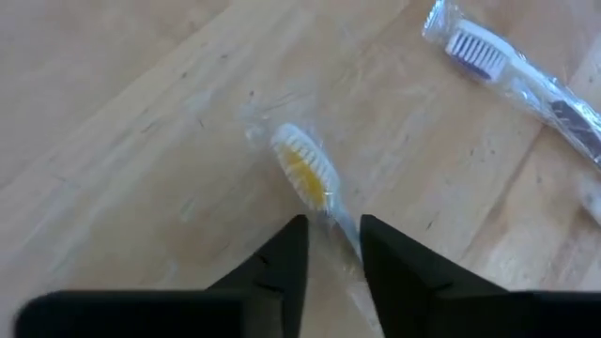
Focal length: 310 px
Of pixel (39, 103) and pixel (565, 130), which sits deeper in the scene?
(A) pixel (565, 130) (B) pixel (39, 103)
(A)

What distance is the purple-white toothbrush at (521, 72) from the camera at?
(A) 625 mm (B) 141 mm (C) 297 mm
(B)

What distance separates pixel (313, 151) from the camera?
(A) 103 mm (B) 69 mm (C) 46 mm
(A)

